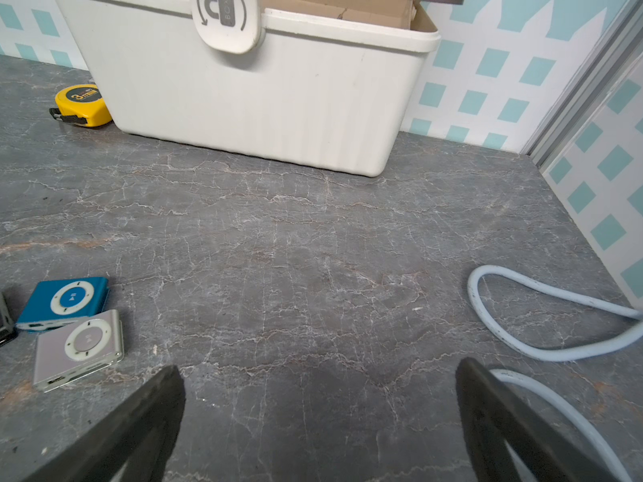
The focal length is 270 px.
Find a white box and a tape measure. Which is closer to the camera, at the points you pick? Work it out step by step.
White box: pixel (252, 92), depth: about 24.6 cm
Tape measure: pixel (81, 104), depth: about 29.7 cm
Depths: 24.6 < 29.7
Answer: white box
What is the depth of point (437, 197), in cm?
30.4
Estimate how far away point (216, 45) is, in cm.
20.6
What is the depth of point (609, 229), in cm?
31.8
